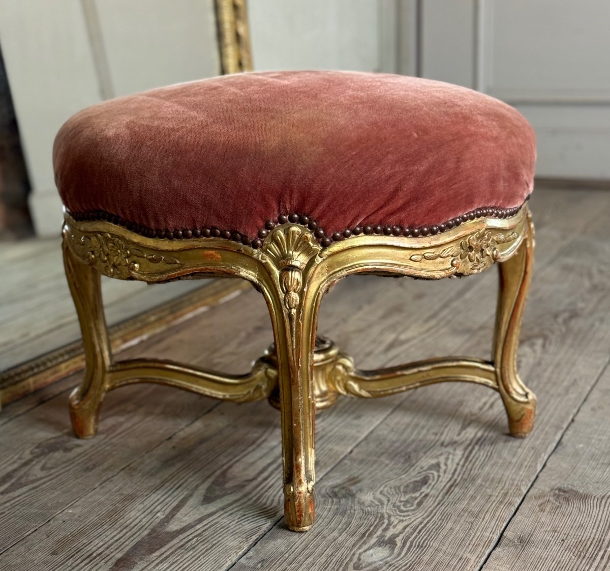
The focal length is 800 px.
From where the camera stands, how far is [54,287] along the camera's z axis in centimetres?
149

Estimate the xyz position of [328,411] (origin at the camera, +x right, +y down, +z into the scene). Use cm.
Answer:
(4, 20, 125)

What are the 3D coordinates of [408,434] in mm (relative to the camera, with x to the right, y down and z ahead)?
(151, 217, 1166)

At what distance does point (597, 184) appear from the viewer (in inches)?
103

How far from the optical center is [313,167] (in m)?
0.82

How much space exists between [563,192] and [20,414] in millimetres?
1897

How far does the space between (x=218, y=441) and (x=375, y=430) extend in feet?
0.76

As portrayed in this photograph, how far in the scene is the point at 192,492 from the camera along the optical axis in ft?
3.41

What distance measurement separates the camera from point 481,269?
3.13 feet

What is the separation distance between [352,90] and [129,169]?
0.90 ft

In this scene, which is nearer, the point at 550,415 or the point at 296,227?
the point at 296,227

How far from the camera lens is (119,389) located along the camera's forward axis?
1365 mm

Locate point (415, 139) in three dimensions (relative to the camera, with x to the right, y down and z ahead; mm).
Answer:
(118, -155, 850)

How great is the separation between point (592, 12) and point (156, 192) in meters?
2.00

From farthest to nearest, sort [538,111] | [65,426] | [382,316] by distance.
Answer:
[538,111] → [382,316] → [65,426]

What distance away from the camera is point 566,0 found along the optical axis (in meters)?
2.44

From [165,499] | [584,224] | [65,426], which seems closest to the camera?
[165,499]

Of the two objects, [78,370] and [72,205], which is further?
[78,370]

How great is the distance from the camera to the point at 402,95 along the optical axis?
36.4 inches

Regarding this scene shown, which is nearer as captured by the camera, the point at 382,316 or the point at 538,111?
the point at 382,316

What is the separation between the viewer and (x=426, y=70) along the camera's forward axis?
2678 mm

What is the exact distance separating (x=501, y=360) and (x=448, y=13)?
179 centimetres

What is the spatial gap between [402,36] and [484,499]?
197 cm
